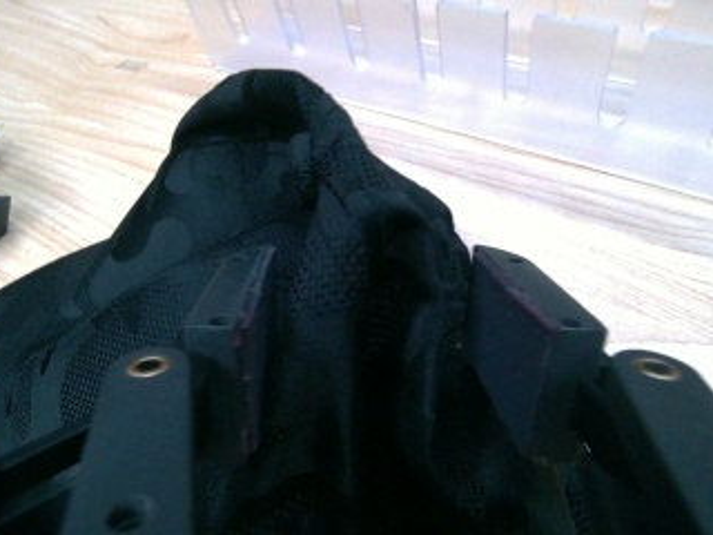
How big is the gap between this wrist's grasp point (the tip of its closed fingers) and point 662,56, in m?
0.139

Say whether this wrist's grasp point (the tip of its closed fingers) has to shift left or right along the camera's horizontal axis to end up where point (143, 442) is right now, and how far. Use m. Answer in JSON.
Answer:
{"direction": "left", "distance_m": 0.028}

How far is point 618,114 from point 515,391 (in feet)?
0.505

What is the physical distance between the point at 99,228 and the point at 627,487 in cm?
25.2

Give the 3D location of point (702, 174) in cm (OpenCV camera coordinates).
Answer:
(13.5, -3.6, 19.5)

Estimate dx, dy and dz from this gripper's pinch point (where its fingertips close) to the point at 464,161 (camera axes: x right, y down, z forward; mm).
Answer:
(48, -57, 121)

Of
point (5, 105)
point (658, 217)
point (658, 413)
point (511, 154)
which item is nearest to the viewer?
point (658, 413)

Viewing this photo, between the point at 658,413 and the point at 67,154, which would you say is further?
the point at 67,154

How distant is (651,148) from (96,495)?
0.219m

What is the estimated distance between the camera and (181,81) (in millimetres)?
304

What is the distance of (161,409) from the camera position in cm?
5.9

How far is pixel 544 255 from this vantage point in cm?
19.9

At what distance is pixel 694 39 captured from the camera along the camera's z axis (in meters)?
0.160

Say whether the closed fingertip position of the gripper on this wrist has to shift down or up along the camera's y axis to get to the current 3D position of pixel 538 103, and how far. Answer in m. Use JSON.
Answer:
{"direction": "up", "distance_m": 0.076}

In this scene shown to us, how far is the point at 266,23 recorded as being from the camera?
9.98 inches

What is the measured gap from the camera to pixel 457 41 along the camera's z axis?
0.669 feet

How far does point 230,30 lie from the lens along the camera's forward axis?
10.70 inches

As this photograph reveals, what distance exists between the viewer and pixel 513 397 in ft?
0.282

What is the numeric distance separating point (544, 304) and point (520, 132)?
0.163 m

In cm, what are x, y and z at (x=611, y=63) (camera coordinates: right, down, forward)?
(9.3, -7.4, 18.0)

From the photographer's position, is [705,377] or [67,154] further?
[67,154]

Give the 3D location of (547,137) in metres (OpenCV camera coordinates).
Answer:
(0.084, -0.058, 0.219)

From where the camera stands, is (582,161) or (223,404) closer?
(223,404)

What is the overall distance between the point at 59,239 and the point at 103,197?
3.2 centimetres

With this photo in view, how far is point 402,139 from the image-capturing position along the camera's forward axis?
247 mm

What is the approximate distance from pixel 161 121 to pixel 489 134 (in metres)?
0.189

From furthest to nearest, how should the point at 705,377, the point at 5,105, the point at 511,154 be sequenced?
the point at 5,105 > the point at 511,154 > the point at 705,377
